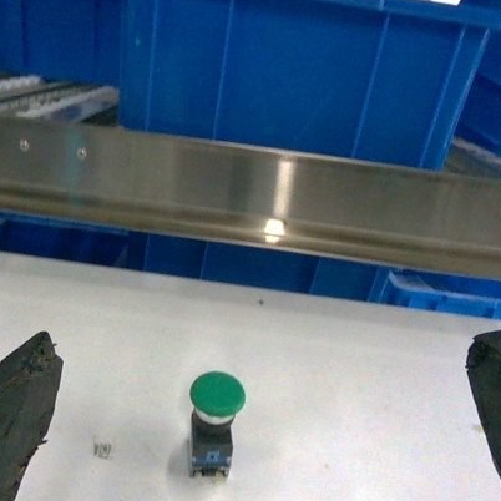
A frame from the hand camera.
[request] Determine the physical width of the green cap. Use a full sentence.
[reply] The width of the green cap is 0.037m.
[request] what depth is the green cap at
Use a full sentence.
[reply] The green cap lies at roughly 0.343m from the camera.
